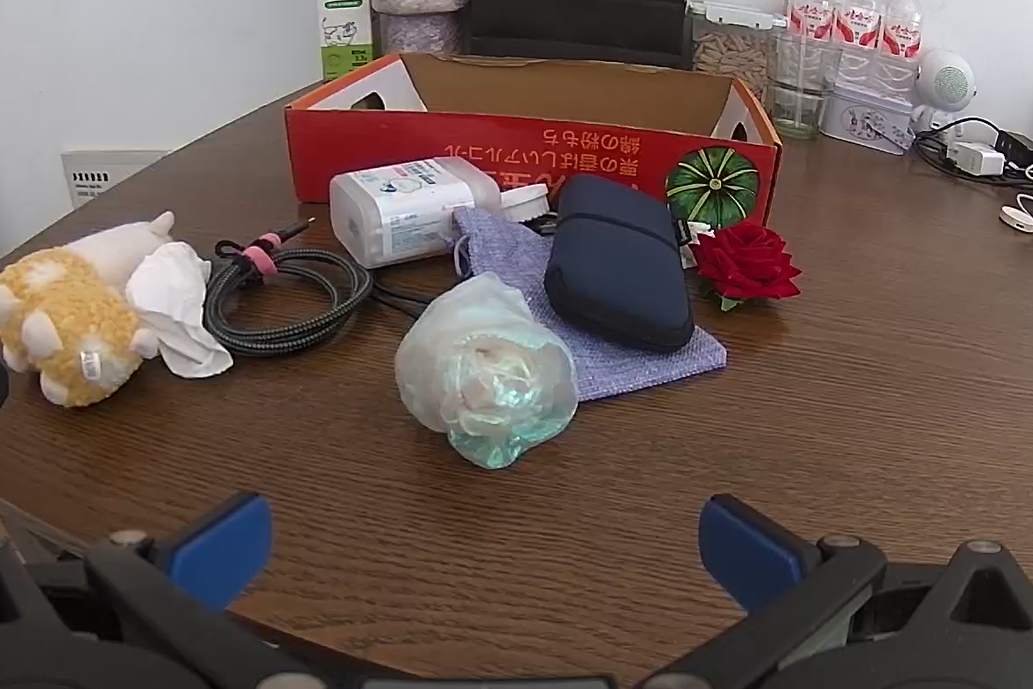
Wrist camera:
### Tell me the x, y and z of the dark navy zip pouch as seen from the camera, in centimeters, with x right, y down, z forward.
(6.2, -3.8, 30.3)

### Report x, y, z in centimeters for the red artificial rose, relative to the camera, with axes x right, y down, z forward.
(13.6, -4.4, 32.4)

### in camera coordinates (x right, y down, z forward), what is the position of the plush toy? use centimeters.
(-18.0, -0.8, 24.1)

